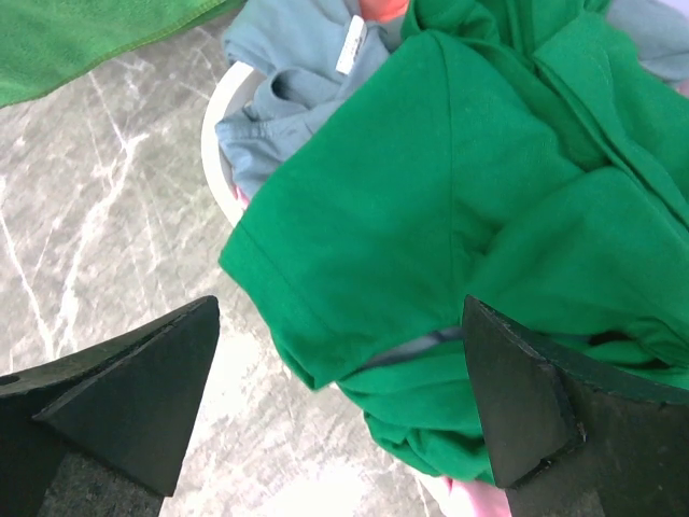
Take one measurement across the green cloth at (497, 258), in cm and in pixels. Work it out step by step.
Physical span: about 21.1 cm
Opposite edges: (367, 421), (647, 73)
Span in pixels = sqrt((647 - 367)^2 + (421 - 73)^2) = 447 px
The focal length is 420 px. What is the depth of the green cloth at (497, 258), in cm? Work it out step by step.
Distance from the camera = focal length * physical span / span in pixels = 420 * 21.1 / 447 = 19.8 cm
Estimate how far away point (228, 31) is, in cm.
24.4
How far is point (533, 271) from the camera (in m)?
0.191
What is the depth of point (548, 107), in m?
0.191
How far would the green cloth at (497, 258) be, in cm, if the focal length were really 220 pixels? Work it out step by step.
Distance from the camera = focal length * physical span / span in pixels = 220 * 21.1 / 447 = 10.4 cm
